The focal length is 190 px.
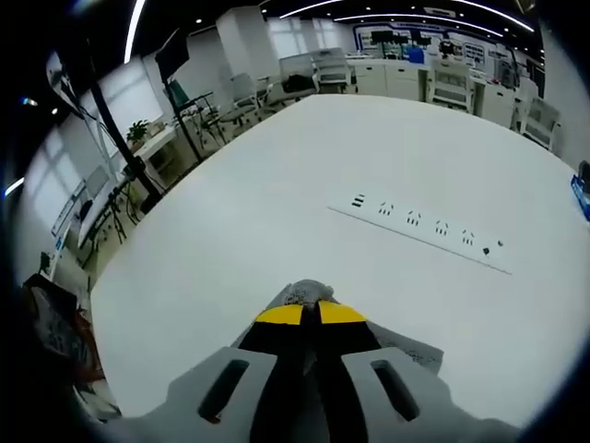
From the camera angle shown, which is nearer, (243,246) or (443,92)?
(243,246)

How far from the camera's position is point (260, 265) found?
248mm

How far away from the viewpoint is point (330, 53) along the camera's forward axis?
1.795 m

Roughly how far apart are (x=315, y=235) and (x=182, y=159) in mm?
2898

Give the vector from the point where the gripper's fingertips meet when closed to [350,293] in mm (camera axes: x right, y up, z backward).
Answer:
(38, -28, -70)

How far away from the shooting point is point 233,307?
0.212 m

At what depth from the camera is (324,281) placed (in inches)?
8.45

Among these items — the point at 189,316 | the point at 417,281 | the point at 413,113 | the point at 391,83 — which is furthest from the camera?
the point at 391,83

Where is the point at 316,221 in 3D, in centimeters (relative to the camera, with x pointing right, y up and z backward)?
(1.6, -0.7, -27.7)

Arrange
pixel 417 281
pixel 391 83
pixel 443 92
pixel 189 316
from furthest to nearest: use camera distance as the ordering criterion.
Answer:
pixel 391 83, pixel 443 92, pixel 189 316, pixel 417 281

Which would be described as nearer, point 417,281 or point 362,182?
point 417,281

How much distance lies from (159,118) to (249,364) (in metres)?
4.728

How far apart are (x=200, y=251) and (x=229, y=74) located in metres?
4.976

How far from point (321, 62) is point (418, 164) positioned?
2487 mm

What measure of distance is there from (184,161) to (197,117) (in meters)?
1.015

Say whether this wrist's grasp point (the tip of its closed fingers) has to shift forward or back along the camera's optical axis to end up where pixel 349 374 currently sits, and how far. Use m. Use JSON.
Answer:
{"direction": "back", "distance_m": 0.078}

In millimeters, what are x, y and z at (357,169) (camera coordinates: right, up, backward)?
(94, 85, -338)

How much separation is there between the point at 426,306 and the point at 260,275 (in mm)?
201

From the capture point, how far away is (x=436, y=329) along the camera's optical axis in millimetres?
142

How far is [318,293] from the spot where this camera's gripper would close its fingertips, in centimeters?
0.4

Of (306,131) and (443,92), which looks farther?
(443,92)

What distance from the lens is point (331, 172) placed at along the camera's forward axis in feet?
1.139

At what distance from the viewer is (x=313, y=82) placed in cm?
188.1

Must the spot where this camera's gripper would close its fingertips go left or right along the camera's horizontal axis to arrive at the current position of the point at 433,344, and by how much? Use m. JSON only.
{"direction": "right", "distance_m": 0.118}

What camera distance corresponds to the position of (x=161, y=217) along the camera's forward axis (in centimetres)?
39.3

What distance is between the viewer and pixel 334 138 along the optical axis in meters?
0.436

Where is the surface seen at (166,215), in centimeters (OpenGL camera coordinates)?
(-34.2, 0.3, -39.2)
